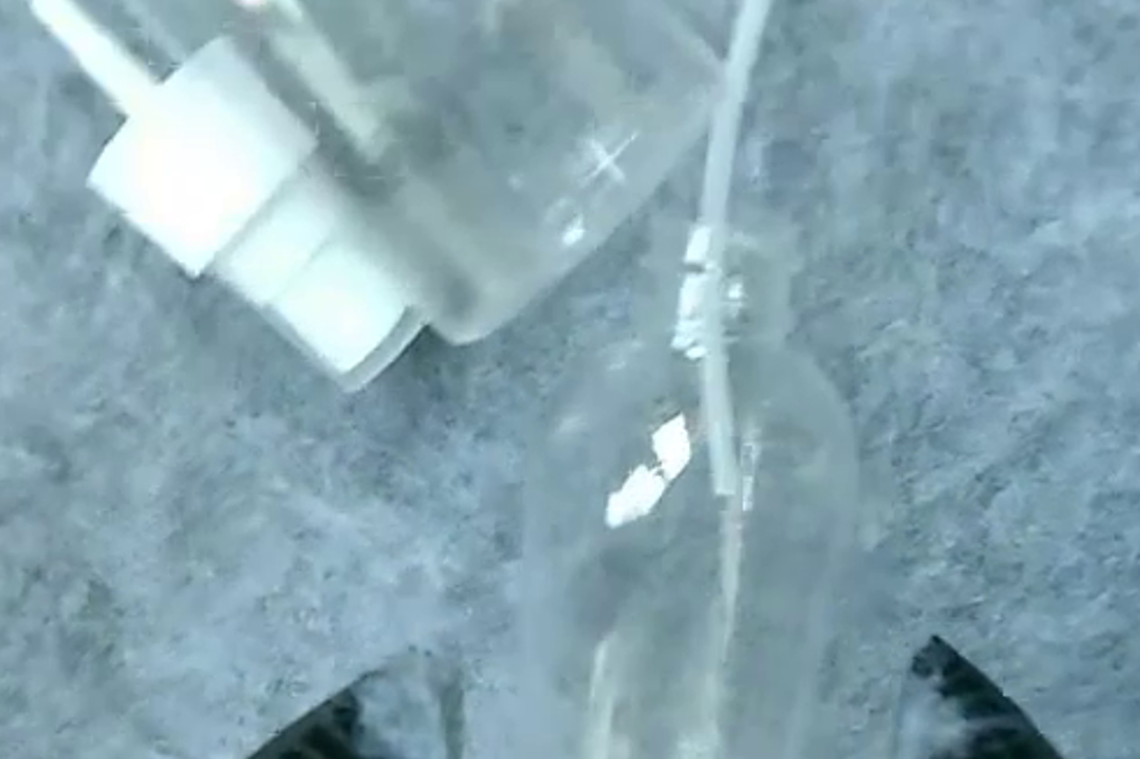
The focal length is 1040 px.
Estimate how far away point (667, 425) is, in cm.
15.1
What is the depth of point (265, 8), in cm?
13.1
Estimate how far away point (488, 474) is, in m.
0.156
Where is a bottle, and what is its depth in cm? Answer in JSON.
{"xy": [676, 597], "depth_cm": 16.2}
